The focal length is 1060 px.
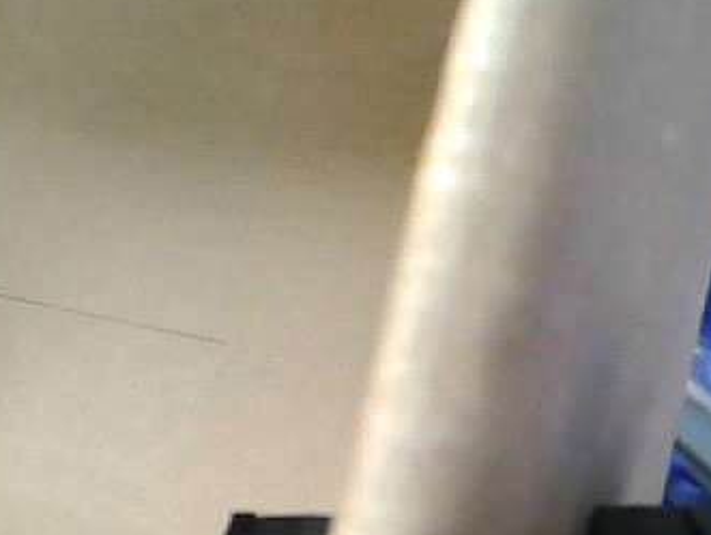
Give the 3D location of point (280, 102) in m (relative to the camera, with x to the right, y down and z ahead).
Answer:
(-0.026, -0.057, 0.367)

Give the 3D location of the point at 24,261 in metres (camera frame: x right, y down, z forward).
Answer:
(-0.117, -0.002, 0.391)

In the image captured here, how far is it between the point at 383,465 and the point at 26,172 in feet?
1.14

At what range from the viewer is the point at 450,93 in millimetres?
80

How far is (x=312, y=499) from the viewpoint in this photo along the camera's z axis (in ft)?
1.09

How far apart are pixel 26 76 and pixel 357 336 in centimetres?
16.7

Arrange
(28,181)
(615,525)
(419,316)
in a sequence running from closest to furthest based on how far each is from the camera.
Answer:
1. (419,316)
2. (615,525)
3. (28,181)

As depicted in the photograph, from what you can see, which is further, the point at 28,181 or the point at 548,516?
the point at 28,181

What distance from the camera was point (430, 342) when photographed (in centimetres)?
7.7

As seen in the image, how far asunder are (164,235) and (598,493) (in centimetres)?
28.2

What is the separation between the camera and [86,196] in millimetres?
388

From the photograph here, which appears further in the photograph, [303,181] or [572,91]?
[303,181]

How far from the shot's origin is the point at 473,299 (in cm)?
7.8

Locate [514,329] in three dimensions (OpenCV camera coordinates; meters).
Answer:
(0.012, 0.005, 0.079)

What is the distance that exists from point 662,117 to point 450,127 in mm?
42

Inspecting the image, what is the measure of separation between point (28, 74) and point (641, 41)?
34.9 cm

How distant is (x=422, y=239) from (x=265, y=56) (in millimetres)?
303

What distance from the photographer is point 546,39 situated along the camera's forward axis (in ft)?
0.26

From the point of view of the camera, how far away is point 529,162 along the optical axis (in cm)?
7.9

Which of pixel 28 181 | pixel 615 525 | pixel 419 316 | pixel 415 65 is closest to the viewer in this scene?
pixel 419 316

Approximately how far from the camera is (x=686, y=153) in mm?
133

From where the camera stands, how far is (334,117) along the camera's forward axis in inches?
14.11

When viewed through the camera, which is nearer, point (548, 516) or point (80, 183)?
point (548, 516)
